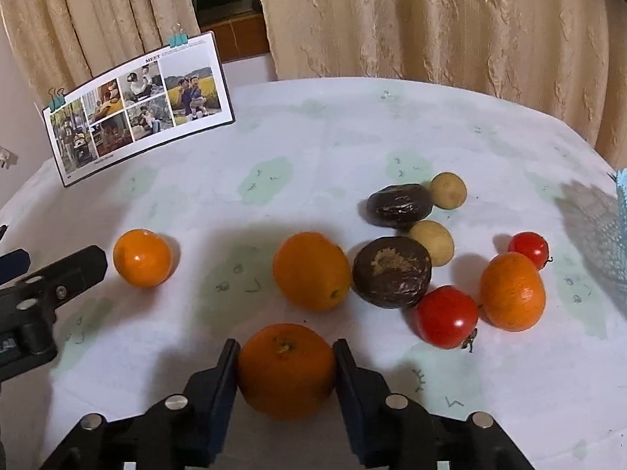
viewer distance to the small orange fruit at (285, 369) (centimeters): 9.6
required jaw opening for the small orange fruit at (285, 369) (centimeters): 3.5
